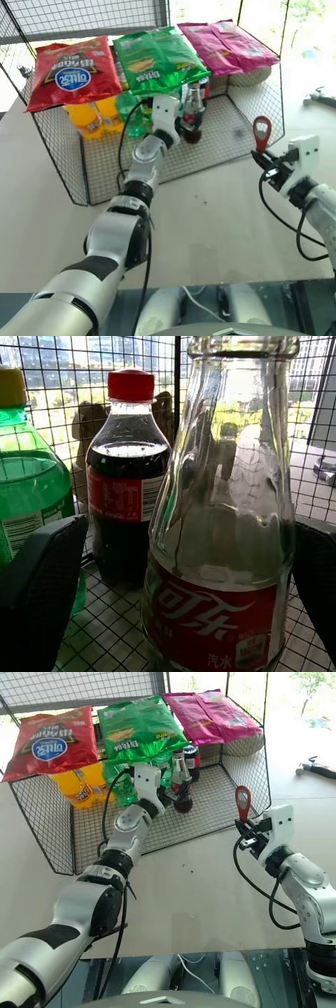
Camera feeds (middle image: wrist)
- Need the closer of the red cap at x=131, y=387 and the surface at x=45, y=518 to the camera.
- the surface at x=45, y=518
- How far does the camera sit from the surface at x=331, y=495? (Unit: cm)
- 40.8 cm
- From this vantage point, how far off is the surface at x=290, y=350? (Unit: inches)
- 3.0 in
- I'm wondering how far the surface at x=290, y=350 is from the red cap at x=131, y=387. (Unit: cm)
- 11.1 cm
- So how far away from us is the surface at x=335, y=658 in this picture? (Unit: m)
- 0.075 m
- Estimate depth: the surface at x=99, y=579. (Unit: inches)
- 9.2 in
